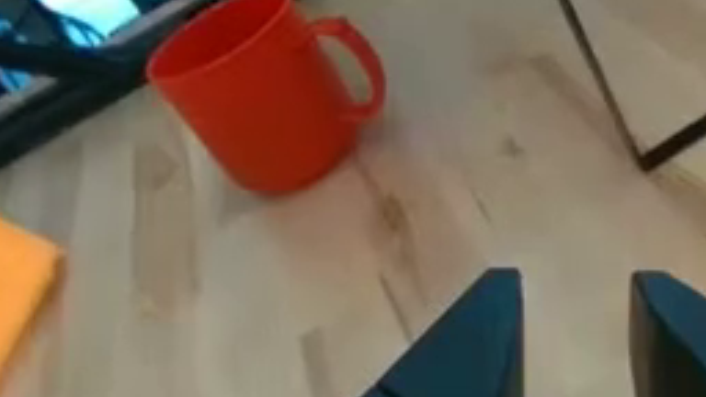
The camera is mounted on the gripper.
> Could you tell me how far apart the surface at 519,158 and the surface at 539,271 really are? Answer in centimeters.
8.2 centimeters
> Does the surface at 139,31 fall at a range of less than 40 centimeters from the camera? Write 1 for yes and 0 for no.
0
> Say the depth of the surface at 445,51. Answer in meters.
0.555 meters
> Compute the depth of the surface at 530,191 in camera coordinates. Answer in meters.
0.405 meters
